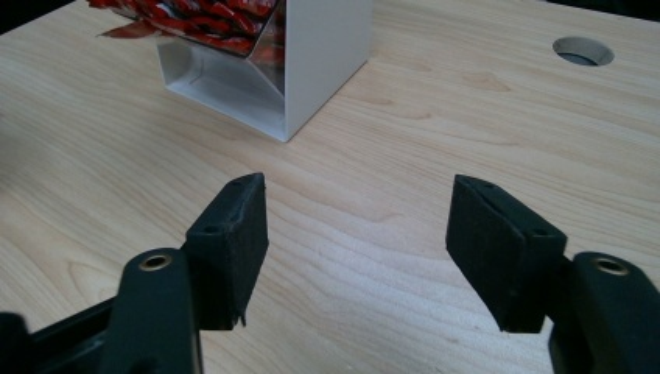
Operator: quick q: the surface at column 226, row 201 under 4 cm from the cam?
Robot: nope
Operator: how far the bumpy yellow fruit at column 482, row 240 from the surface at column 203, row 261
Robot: not in this picture
Operator: What distance separates the surface at column 405, row 209 from the camera?
Robot: 21.2 cm
Operator: Where in the image can you see a white box?
Robot: column 307, row 53
